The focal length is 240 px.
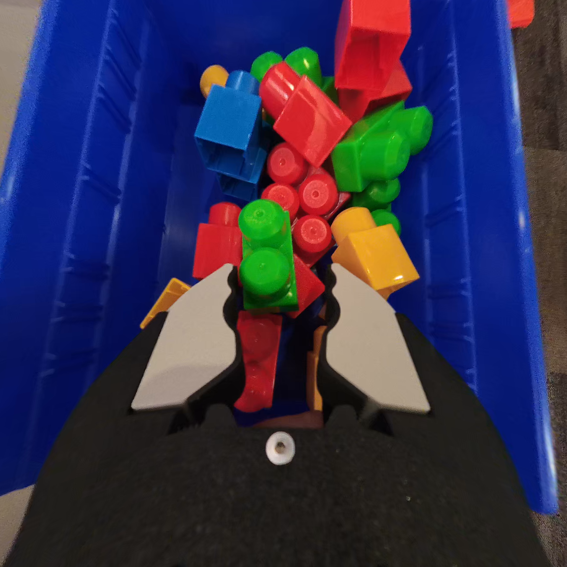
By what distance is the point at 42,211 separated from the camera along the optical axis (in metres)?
0.101

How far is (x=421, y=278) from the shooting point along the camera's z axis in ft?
0.513

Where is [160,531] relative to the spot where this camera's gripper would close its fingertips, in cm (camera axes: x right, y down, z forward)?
(-2.0, 5.0, -10.5)

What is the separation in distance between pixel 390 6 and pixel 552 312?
1.407 metres

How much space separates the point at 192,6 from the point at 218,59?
32 millimetres

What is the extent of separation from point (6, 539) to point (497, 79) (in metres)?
0.399

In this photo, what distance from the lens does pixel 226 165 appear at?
167 millimetres

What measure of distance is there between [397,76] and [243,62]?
0.396ft

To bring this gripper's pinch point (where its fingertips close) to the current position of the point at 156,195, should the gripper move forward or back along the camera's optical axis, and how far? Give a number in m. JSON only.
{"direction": "forward", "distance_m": 0.037}

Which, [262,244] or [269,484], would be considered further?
[262,244]

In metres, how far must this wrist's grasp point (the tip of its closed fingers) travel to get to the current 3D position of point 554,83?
1.927

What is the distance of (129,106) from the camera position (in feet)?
0.491

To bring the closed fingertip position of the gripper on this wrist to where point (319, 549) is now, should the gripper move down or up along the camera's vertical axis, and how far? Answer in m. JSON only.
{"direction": "down", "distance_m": 0.051}

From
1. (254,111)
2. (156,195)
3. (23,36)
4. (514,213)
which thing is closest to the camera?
(514,213)

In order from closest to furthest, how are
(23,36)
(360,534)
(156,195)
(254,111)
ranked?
(360,534)
(254,111)
(156,195)
(23,36)

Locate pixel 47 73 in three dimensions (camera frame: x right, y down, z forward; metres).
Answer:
(-0.100, -0.089, 0.101)

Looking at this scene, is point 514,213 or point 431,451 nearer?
point 431,451

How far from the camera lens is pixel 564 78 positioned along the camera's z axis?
1167mm

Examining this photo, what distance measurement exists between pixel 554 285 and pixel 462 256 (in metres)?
1.379

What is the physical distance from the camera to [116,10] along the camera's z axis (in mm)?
134

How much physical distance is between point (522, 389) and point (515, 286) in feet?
0.142

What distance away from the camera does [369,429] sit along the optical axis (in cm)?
6.6

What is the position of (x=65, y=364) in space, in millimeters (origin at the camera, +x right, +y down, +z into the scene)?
(-105, 39, 114)

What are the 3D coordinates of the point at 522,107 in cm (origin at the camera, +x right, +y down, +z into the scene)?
(113.4, -83.4, 112.8)

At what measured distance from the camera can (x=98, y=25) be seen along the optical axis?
0.124m

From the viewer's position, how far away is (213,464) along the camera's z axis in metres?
0.047

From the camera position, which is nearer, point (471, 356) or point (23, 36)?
point (471, 356)
